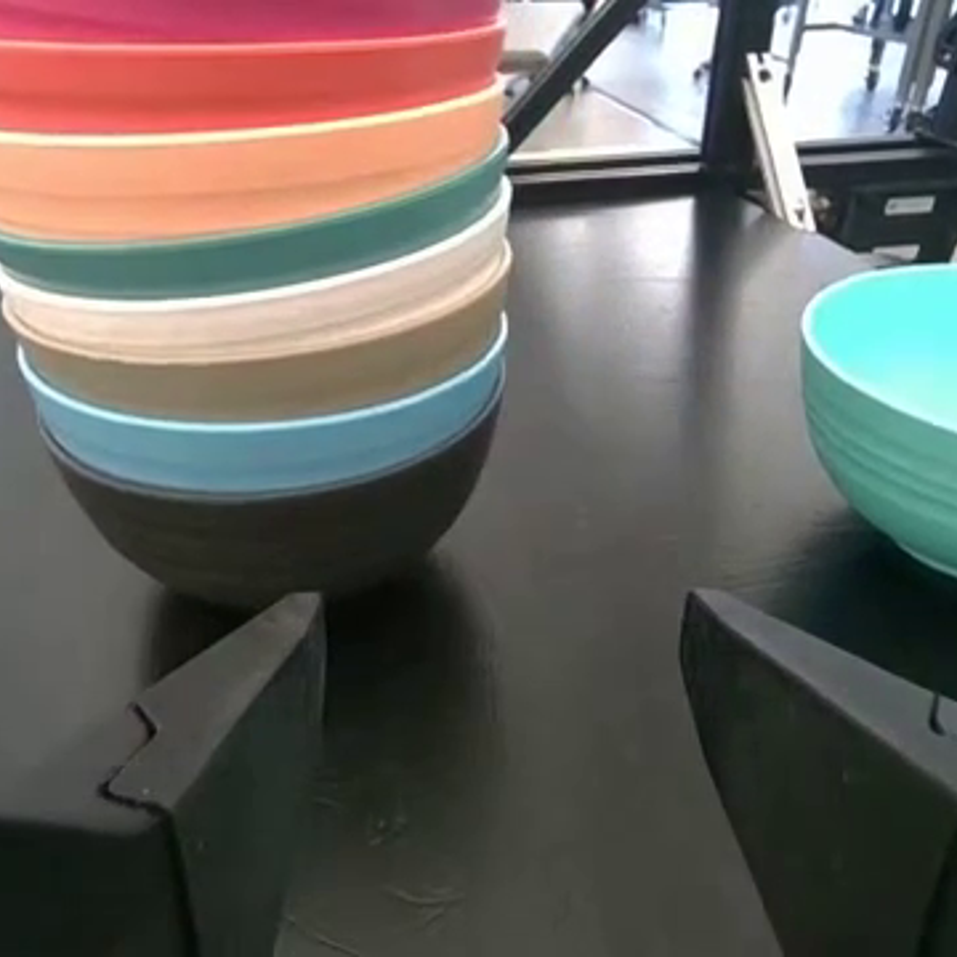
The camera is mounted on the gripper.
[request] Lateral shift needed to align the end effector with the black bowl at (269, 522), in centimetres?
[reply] 5.1 to the left
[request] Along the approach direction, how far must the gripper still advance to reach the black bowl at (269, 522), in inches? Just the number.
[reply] 4.2
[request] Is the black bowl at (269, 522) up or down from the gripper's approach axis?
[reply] down
